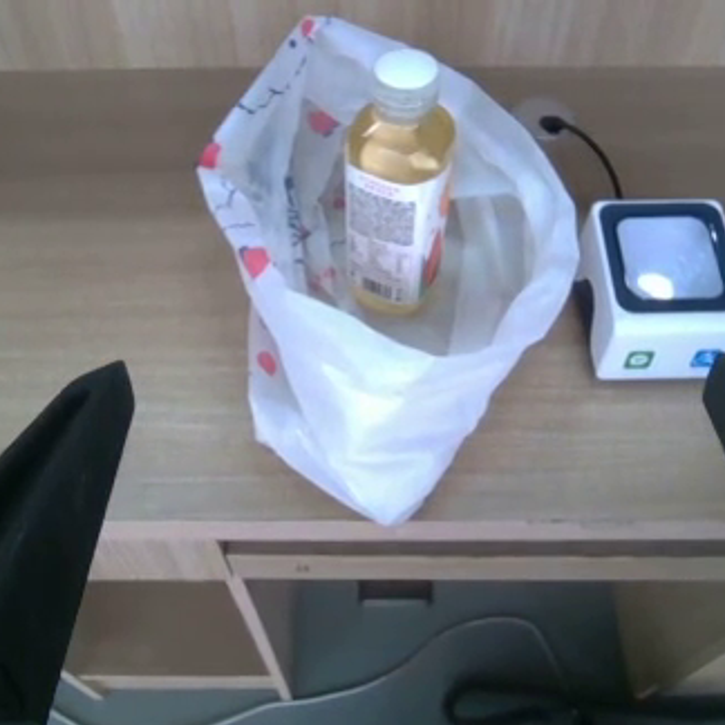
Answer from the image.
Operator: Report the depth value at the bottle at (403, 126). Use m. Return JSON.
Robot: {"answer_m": 0.419}
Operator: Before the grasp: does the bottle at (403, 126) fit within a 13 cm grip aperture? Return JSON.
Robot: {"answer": true}
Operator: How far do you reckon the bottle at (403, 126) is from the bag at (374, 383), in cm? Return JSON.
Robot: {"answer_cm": 15.5}
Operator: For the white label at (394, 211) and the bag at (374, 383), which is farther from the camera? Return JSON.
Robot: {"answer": "white label"}
